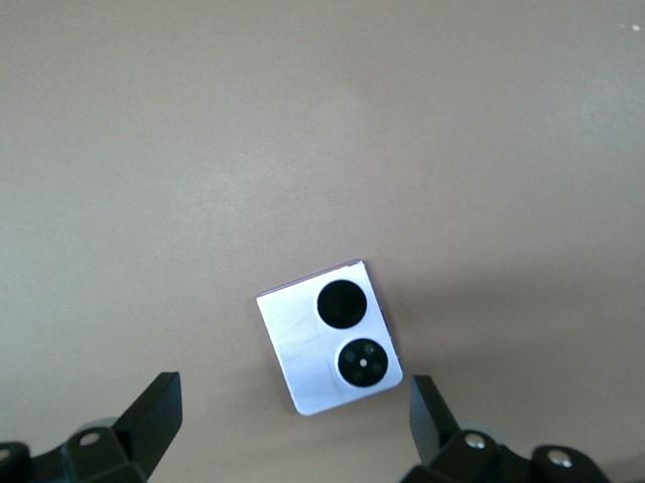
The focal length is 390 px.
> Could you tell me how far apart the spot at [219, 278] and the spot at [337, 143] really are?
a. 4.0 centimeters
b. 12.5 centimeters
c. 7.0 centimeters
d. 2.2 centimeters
b. 12.5 centimeters
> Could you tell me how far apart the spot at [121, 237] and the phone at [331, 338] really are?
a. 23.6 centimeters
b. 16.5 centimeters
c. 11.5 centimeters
b. 16.5 centimeters
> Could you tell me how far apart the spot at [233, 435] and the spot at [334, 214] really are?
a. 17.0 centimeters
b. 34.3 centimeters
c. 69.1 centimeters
a. 17.0 centimeters
